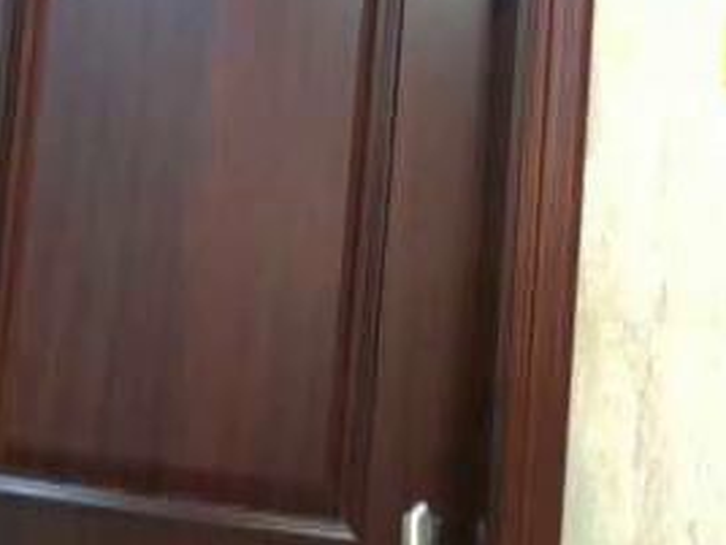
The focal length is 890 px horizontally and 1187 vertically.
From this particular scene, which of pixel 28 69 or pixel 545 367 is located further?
pixel 28 69

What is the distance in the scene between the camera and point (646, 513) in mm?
896

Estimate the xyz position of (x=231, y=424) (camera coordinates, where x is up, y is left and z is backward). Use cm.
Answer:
(-12.4, 14.2, -94.8)

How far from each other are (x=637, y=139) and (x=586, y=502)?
29.3 centimetres

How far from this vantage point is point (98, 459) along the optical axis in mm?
922

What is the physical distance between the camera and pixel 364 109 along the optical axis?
3.368 ft

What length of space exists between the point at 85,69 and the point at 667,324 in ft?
2.168

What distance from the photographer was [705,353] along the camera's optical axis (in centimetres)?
93.3

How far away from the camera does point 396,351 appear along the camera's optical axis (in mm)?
986

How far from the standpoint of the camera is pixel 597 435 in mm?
903

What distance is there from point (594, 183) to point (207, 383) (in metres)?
0.440

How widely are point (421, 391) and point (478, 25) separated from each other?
12.84 inches

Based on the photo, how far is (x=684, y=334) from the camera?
93.3 cm

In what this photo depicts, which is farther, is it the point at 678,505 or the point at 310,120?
the point at 310,120

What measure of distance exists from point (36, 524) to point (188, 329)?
0.226 meters

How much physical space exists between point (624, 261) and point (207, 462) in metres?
0.467

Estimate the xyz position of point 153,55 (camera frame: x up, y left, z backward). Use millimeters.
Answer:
(180, 234, -1004)

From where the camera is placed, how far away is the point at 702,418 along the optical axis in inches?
36.24

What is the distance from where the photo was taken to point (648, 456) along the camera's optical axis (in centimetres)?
90.6

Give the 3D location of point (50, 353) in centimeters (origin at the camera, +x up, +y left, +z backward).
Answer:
(-6.5, 33.7, -93.3)
